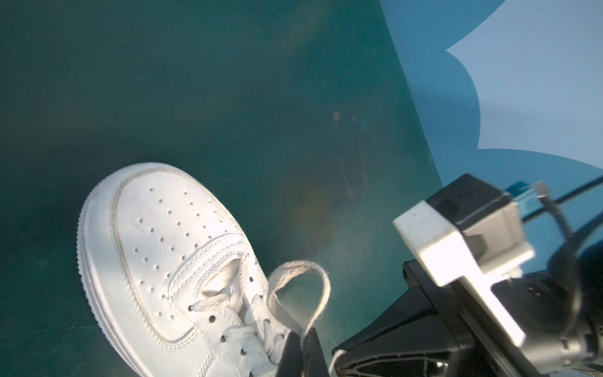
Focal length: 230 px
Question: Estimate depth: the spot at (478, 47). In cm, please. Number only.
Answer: 46.6

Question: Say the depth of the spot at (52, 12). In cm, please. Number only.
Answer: 16.5

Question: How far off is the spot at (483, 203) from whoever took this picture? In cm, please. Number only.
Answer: 9.9

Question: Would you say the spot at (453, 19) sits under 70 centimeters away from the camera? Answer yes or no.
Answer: Yes

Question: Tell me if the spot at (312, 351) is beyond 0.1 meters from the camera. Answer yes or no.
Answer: No

